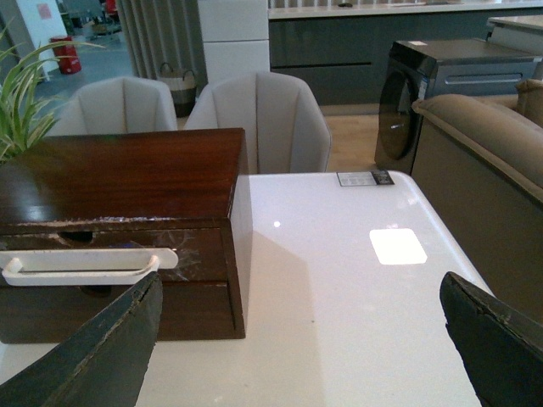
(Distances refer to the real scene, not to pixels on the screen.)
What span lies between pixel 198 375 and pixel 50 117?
685 millimetres

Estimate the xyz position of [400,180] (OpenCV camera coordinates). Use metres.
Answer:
(0.326, -0.069, 0.849)

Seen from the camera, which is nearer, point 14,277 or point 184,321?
point 14,277

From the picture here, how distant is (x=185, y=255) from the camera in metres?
0.380

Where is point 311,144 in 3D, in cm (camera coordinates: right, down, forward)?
(13.1, -20.6, 110.7)

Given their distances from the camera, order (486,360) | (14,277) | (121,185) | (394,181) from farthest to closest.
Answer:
(394,181) > (121,185) > (14,277) > (486,360)

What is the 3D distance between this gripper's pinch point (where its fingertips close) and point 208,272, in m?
0.310

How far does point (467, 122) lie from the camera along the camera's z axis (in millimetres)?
1315

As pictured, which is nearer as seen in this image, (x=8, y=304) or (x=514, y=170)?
(x=8, y=304)

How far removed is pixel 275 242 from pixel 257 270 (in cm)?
8.4

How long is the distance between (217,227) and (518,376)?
309 millimetres

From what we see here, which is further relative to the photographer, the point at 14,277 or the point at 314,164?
the point at 314,164

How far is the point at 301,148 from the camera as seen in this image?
1.145 metres

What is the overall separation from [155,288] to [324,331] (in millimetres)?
439

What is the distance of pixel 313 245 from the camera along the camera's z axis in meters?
0.658

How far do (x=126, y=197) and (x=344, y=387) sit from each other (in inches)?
13.96

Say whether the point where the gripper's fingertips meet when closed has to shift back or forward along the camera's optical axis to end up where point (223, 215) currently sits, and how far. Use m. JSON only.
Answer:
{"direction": "forward", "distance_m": 0.254}

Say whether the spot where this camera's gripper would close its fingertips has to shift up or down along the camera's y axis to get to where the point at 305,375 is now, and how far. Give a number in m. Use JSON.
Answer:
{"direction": "down", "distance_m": 0.195}

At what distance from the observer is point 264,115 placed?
116.2 centimetres

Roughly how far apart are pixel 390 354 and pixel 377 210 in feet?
1.172

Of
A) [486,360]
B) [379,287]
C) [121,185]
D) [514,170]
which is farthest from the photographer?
[514,170]

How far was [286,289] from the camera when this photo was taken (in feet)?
1.844

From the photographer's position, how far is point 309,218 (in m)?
0.731

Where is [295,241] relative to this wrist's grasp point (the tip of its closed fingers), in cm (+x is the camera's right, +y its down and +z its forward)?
(4.0, 4.4, 56.8)

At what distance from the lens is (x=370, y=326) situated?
0.497 m

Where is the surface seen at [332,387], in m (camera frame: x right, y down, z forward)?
(0.076, 0.227, 0.424)

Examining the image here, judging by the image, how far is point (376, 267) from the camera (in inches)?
23.76
